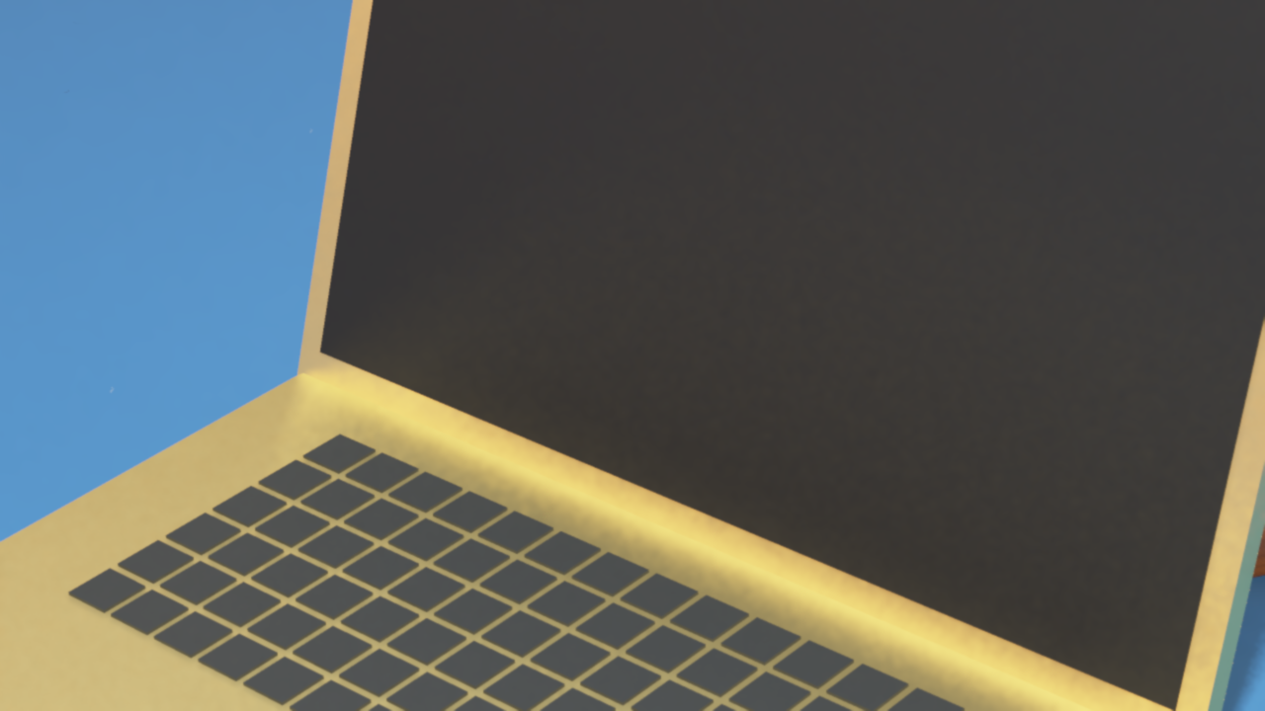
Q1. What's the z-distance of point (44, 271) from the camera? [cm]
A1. about 117.5 cm

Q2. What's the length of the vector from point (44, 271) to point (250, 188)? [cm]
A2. about 8.9 cm

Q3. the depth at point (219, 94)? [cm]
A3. about 129.7 cm

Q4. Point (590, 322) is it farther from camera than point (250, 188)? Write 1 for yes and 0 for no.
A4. 0

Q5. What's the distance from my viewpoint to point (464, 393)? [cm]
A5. about 102.9 cm

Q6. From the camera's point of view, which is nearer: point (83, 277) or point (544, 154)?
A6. point (544, 154)

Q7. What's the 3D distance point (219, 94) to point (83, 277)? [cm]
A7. about 15.2 cm

